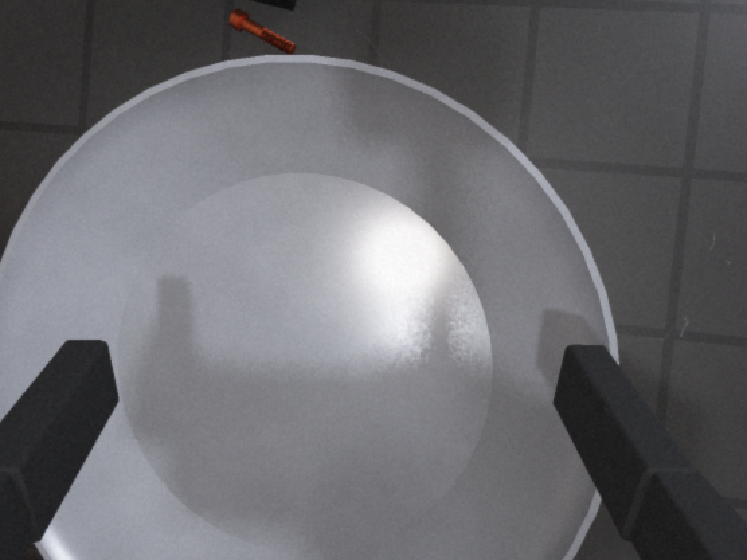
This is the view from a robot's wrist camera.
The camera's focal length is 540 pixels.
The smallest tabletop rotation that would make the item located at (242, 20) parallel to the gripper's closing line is 29 deg.
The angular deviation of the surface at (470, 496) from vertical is 61 deg.
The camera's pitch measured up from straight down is 7 deg.
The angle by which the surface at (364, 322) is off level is 0 deg.
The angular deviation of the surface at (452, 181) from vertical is 57 deg.
